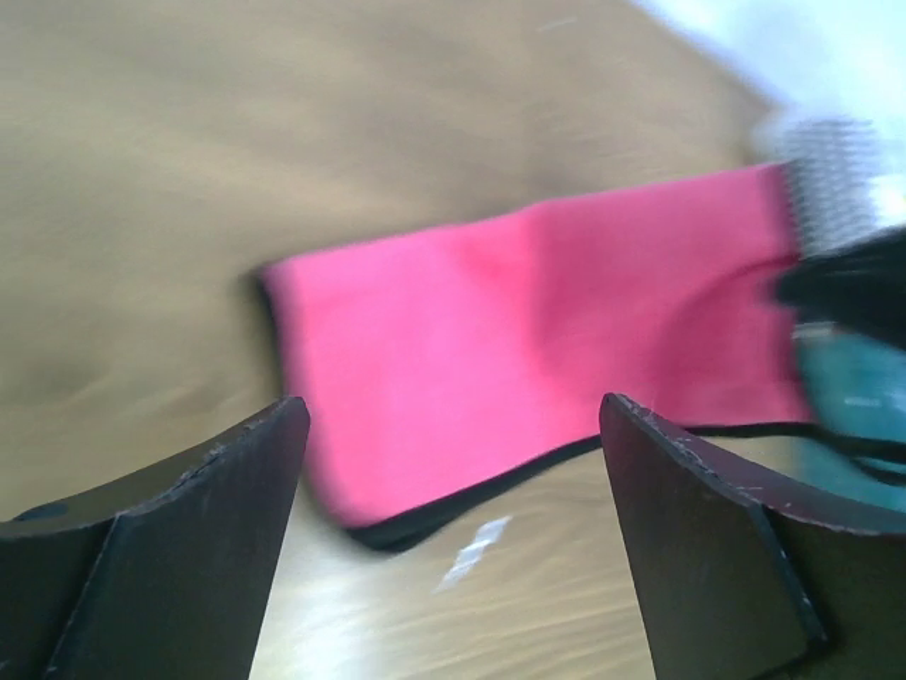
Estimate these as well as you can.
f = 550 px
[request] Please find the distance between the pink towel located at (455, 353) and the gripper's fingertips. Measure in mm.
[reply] 152 mm.
